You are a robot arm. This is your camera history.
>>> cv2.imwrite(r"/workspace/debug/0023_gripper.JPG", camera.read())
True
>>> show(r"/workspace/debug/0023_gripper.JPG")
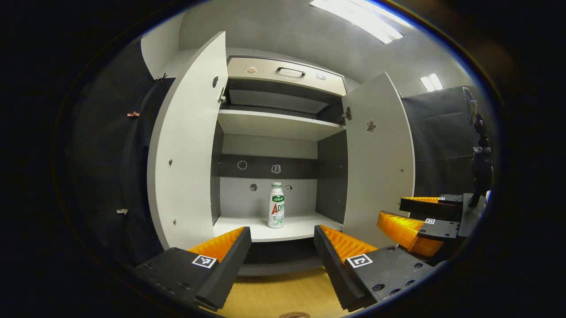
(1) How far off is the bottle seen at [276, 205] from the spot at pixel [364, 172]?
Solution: ~33.4 cm.
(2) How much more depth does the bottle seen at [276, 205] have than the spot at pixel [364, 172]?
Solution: ~9.8 cm.
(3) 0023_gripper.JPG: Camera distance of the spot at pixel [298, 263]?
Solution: ~46.6 cm.
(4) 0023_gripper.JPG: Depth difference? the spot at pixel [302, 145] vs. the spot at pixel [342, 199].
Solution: ~22.4 cm.
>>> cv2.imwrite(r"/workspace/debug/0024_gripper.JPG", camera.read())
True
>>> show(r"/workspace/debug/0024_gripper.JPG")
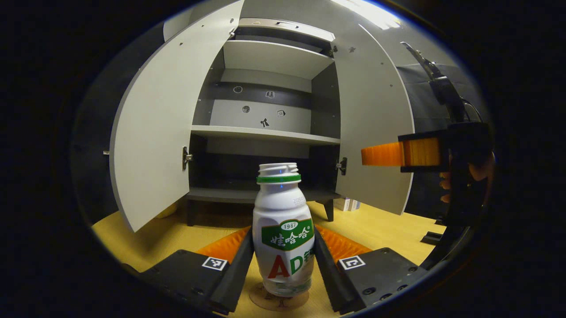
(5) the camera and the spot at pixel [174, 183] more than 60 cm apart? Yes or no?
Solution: No.
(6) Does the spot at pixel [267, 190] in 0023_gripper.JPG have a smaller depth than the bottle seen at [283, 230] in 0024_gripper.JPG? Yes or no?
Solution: No.
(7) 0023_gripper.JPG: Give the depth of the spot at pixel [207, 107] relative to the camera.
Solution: ~30.1 cm.
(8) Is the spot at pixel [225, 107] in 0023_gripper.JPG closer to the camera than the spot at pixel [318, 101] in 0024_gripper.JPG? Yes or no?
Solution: Yes.
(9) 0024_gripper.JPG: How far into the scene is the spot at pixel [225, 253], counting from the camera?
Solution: ~8.1 cm.
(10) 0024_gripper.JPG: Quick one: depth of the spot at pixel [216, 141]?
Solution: ~57.5 cm.
